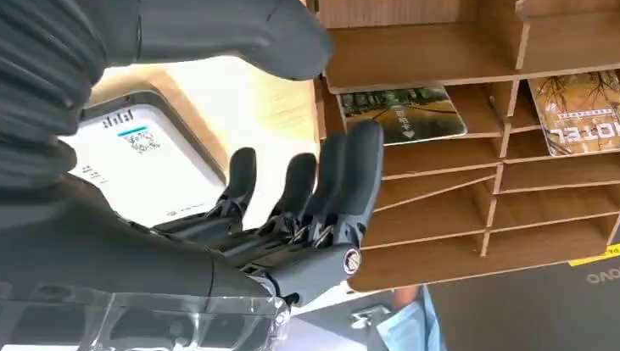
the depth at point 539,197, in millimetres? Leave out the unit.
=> 259
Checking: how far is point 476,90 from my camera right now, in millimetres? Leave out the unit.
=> 232
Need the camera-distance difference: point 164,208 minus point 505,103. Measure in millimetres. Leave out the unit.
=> 142
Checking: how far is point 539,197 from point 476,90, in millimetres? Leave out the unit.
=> 97
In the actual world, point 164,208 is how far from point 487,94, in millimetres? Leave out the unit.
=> 291
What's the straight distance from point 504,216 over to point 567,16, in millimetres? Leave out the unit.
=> 136
